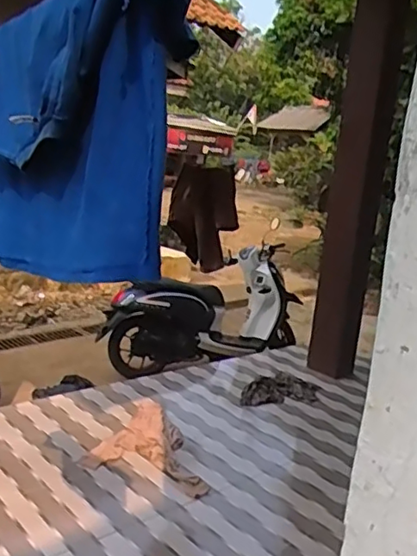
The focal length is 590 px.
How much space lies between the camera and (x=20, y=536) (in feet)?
7.810

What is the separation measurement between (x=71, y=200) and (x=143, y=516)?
2124 millimetres

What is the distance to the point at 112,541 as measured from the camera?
240.3 centimetres

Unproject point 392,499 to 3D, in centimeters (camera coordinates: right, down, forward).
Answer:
(13.6, 16.4, 44.8)

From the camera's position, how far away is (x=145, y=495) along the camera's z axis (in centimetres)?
277.9

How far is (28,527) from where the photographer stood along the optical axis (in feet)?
8.010

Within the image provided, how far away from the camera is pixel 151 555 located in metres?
2.332

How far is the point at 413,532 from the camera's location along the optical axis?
437 millimetres

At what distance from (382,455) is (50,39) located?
0.638 meters

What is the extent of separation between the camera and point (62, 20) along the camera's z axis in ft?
2.374

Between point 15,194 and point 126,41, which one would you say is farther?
point 15,194

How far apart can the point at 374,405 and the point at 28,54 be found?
67.0 cm

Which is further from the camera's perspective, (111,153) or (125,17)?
(111,153)

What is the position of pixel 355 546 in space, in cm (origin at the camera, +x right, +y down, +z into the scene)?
(11.6, 21.3, 47.8)

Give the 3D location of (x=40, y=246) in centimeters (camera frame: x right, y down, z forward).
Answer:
(-27.0, -5.1, 93.7)

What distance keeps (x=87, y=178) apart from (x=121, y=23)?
0.192m

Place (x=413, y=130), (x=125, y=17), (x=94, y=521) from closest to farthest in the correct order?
(x=413, y=130) < (x=125, y=17) < (x=94, y=521)

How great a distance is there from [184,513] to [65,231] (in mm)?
2112

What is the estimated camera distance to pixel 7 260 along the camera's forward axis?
3.292ft

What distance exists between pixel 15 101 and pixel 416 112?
64.9 cm

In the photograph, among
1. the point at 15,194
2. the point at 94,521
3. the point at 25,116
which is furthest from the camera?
the point at 94,521

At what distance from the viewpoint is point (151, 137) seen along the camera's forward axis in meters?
0.645
